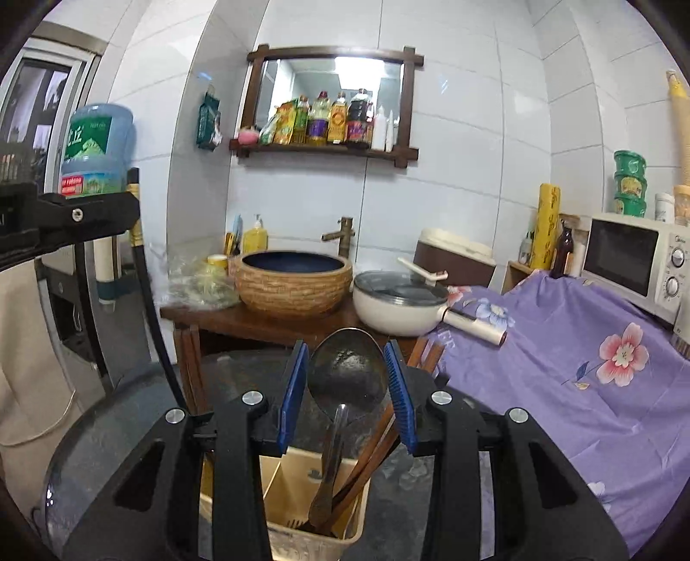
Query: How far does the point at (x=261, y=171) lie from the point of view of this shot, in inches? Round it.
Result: 40 in
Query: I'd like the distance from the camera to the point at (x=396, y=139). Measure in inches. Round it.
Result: 37 in
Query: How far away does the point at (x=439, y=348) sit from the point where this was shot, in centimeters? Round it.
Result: 14 cm
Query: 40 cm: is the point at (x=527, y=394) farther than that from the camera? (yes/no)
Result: yes
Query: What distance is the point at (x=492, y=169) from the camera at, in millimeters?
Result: 952 mm
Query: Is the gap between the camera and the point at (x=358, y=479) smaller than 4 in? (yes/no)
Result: no
